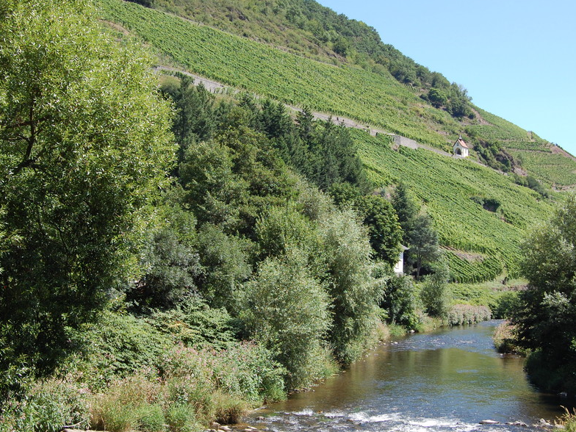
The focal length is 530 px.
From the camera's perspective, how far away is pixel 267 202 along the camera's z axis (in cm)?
4065

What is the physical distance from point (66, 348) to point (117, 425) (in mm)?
3255

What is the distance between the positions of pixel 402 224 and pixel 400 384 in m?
52.1

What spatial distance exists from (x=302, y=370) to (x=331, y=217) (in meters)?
12.8

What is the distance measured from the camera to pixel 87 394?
14.7 meters

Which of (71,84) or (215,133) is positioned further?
(215,133)

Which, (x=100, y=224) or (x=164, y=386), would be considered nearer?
(x=100, y=224)

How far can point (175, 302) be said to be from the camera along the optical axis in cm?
2376

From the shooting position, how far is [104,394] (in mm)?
15156

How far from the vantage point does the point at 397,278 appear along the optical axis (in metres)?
47.8

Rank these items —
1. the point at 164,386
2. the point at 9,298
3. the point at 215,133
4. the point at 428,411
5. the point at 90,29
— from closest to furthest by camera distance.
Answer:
the point at 9,298 < the point at 90,29 < the point at 164,386 < the point at 428,411 < the point at 215,133

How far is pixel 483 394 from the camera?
2349 centimetres

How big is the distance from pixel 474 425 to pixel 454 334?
31.6m

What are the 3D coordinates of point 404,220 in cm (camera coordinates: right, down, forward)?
(1655, 56, 7665)

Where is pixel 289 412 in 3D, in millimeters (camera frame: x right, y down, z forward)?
(30, 7014, 19052)

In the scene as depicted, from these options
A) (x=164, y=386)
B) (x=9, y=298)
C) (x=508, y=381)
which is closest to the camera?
(x=9, y=298)

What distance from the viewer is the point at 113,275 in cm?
1235

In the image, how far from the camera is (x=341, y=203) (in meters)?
59.1

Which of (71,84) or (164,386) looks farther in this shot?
(164,386)

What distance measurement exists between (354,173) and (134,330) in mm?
55214

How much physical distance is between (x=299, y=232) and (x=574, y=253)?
1398cm

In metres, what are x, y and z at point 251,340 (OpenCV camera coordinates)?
(-1.49, 5.07, 21.61)

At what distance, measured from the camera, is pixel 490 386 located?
25123mm
